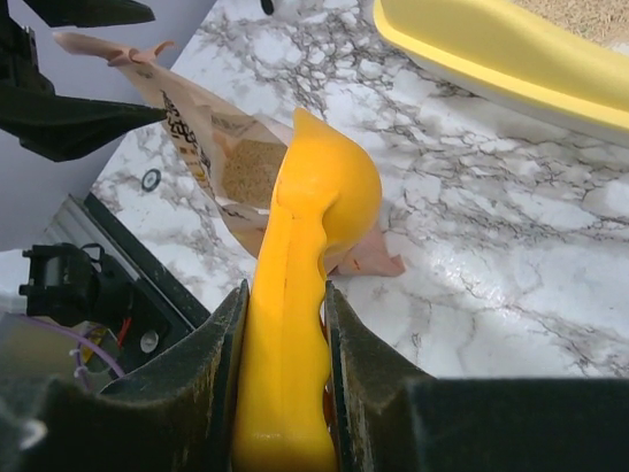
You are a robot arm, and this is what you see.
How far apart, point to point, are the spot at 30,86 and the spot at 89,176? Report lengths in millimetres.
561

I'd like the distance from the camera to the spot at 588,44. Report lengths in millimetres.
325

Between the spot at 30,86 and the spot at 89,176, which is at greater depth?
spot at 89,176

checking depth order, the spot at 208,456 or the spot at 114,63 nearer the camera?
spot at 208,456

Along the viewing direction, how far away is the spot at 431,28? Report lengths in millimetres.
407

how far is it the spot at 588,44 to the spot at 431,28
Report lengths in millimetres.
133

